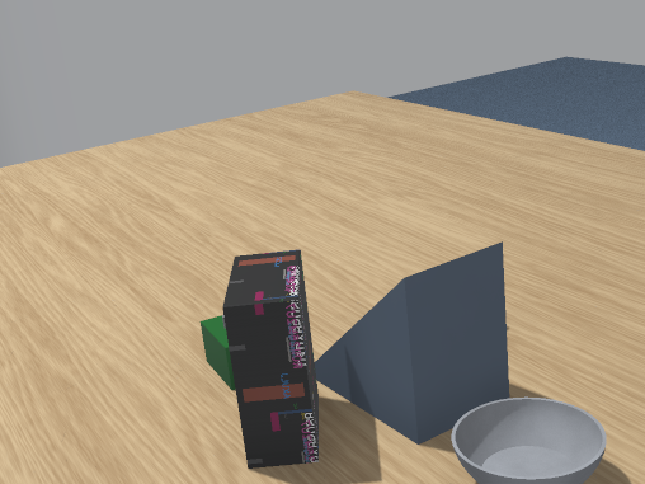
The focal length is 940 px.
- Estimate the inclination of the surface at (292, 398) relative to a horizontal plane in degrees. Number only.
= 90
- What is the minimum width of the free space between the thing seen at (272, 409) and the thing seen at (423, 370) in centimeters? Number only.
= 1.3
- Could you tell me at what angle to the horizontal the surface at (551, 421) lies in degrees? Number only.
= 62
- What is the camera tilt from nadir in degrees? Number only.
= 70
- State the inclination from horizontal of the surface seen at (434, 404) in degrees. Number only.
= 90
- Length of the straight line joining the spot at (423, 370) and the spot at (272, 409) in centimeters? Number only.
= 10.4
